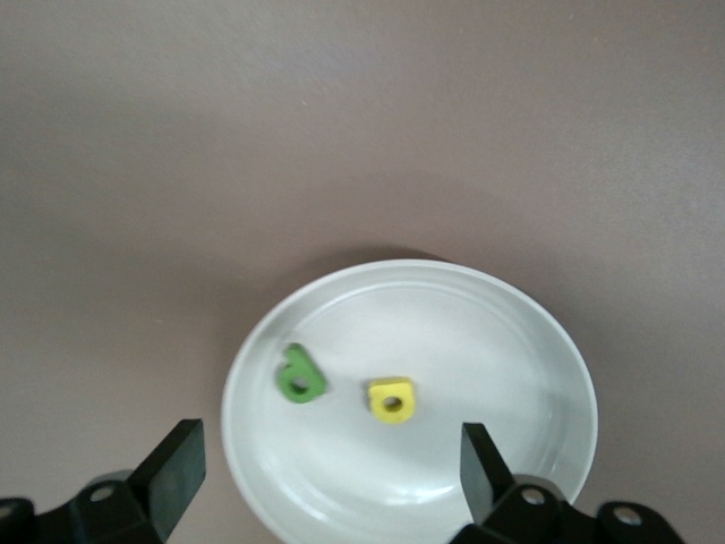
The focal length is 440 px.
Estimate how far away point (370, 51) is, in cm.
20.9
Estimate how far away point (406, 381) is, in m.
0.243
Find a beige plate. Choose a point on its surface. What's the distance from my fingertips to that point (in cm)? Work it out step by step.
Where the fingertips would meet: at (336, 433), depth ≈ 16.4 cm
Beige plate: at (499, 329), depth ≈ 23.1 cm
Forward = object depth - fingertip depth = 23.1 - 16.4 = 6.7 cm
Right of the fingertips ≈ 8.1 cm
Down from the fingertips ≈ -3.0 cm
Straight-line distance = sqrt(forward^2 + right^2 + down^2) = sqrt(6.7^2 + 8.1^2 + (-3.0)^2) = 10.9 cm
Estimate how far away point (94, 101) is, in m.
0.223
